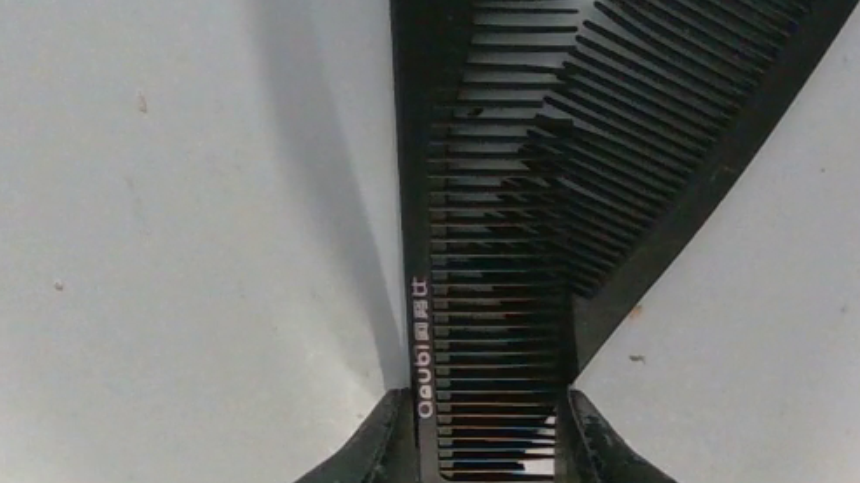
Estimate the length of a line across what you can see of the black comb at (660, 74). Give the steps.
Actual size ≈ 3.5 cm
Edge pixels: (583, 25), (763, 140)
Apparent size = √((763 - 583)² + (140 - 25)²) = 214 px
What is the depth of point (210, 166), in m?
0.123
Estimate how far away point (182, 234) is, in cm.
12.9
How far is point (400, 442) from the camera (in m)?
0.110
